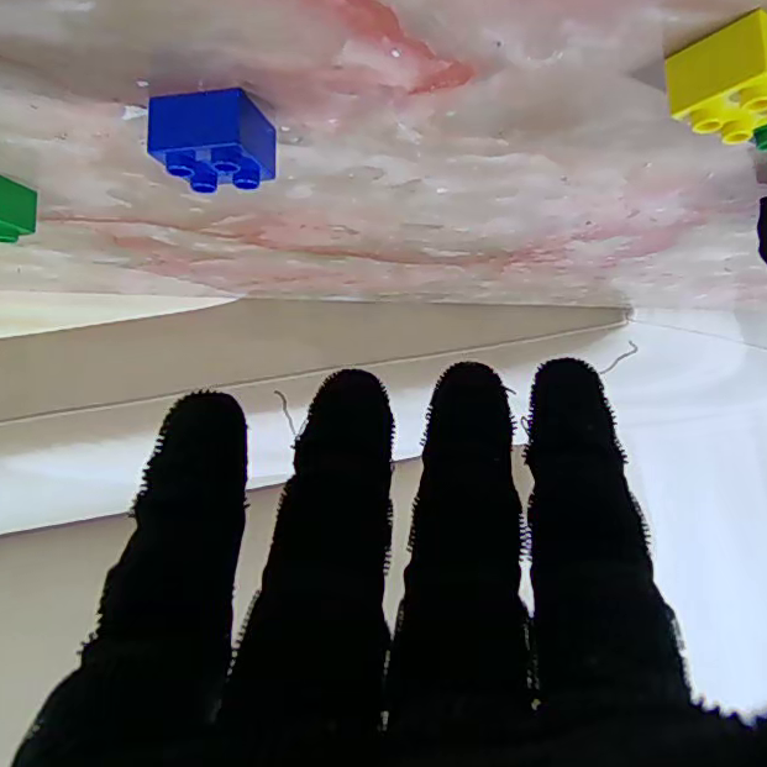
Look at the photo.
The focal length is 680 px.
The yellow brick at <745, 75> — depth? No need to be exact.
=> 0.19 metres
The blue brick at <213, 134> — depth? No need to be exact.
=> 0.21 metres
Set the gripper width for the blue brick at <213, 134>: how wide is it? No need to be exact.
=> 0.04 metres
